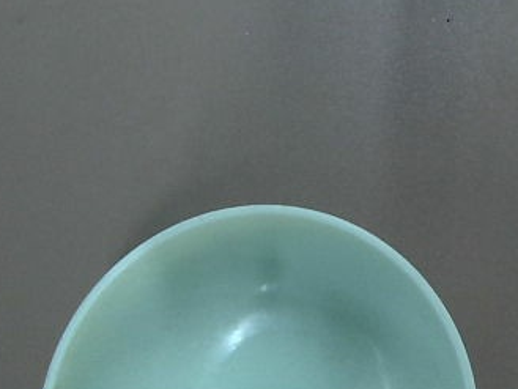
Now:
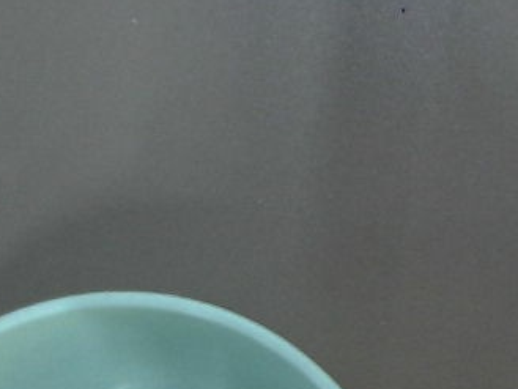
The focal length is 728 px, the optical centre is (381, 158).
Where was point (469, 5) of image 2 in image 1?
[498, 15]
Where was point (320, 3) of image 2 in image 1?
[385, 17]
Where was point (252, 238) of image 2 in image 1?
[338, 191]
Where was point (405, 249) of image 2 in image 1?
[454, 198]
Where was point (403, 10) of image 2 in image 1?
[448, 20]
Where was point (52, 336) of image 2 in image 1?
[210, 243]
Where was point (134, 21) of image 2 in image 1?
[247, 33]
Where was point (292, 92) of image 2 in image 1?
[365, 82]
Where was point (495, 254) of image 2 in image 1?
out of view
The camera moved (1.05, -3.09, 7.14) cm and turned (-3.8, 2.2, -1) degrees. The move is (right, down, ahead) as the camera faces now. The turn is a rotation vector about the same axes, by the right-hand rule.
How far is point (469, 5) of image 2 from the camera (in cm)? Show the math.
In image 1: (498, 15)
Lens distortion: small
With the camera's turn undone = (498, 15) rotated by (3.8, -2.2, 1) degrees = (474, -33)
Disparity in y = -33 − 5 = -38 px
Pixels from centre = -33 − 158 = -191 px
Depth = (focal length × move down − pixels from centre × move ahead) ÷ disparity = (728 × (-3.09) − (-191) × 7.14) ÷ (-38) = (-2249.52 − (-1363.74)) ÷ (-38) = -885.78 ÷ (-38) = 23.3 cm
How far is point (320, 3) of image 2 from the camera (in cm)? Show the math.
In image 1: (385, 17)
Lens distortion: small
With the camera's turn undone = (385, 17) rotated by (3.8, -2.2, 1) degrees = (360, -34)
Disparity in x = 360 − 320 = 40 px
Pixels from centre = 360 − 381 = -21 px
Depth = (focal length × move right − pixels from centre × move ahead) ÷ disparity = (728 × 1.05 − (-21) × 7.14) ÷ 40 = (764.4 − (-149.94)) ÷ 40 = 914.34 ÷ 40 = 22.9 cm
